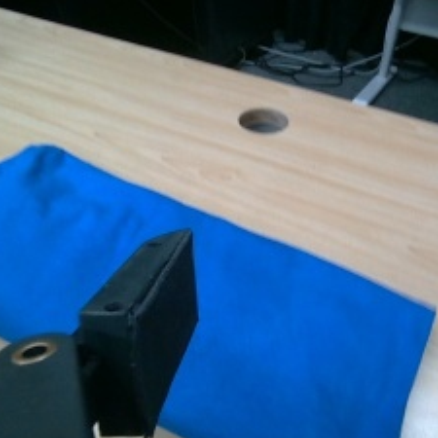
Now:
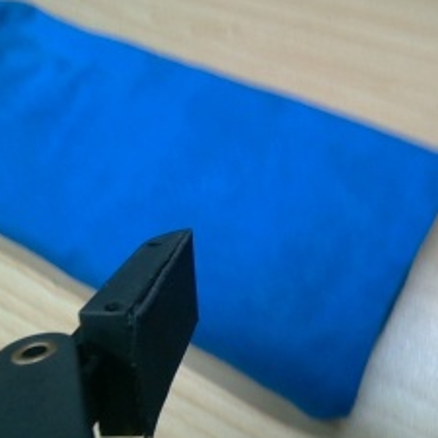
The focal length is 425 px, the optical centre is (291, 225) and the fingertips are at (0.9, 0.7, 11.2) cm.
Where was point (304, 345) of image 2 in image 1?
out of view
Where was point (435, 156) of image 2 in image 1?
[416, 304]
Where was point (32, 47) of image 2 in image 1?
[68, 190]
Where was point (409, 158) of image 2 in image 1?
[397, 306]
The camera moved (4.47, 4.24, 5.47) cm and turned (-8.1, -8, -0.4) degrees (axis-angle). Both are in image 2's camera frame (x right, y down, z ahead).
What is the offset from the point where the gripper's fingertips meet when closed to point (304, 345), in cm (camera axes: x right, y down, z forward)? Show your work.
Same point in image 1: out of view, so can't triangulate
Depth ~ 14.9 cm
Right of the camera = (x - centre x) * depth / focal length = (304 - 291) * 14.9 / 425 = 0.5 cm
Down from the camera = (y - centre y) * depth / focal length = (345 - 225) * 14.9 / 425 = 4.2 cm
From the fingertips = (right, down, depth) - fingertips = (0.5, 4.2, 14.9) - (0.9, 0.7, 11.2) = (-0.4, 3.5, 3.7) cm
Between the fingers? no
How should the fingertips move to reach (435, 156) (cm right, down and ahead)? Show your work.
Same point in image 1: (416, 304)
Lens distortion: small
With the camera's turn undone = (416, 304) rotated by (8.1, 8, 0.4) degrees = (481, 247)
Parallax in y = 247 - 156 = 91 px
Pixels from centre = 247 - 225 = 22 px
Depth = (focal length * move down - pixels from centre * move ahead) / parallax = (425 * 4.24 - 22 * 5.47) / 91 = (1802 - 120.34) / 91 = 1681.66 / 91 = 18.5 cm
Right of the camera = (x - centre x) * depth / focal length = (435 - 291) * 18.5 / 425 = 6.3 cm
Down from the camera = (y - centre y) * depth / focal length = (156 - 225) * 18.5 / 425 = -3.0 cm
From the fingertips = (right, down, depth) - fingertips = (6.3, -3.0, 18.5) - (0.9, 0.7, 11.2) = (5.4, -3.7, 7.3) cm
Between the fingers? no
